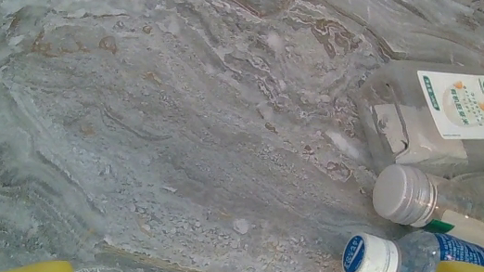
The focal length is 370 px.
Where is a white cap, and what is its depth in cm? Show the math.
Pixel: (371, 256)
Edges: (344, 251), (397, 271)
Span in the image = √((397 - 344)² + (271 - 251)²) = 57 px
Actual span ≈ 3.4 cm
Depth = focal length × actual span / span in the image = 370 × 3.4 / 57 = 22.1 cm
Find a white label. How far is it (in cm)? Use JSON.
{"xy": [466, 105], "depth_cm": 29.3}
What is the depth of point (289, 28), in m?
0.341
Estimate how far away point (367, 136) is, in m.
0.311
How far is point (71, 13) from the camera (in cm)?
27.7
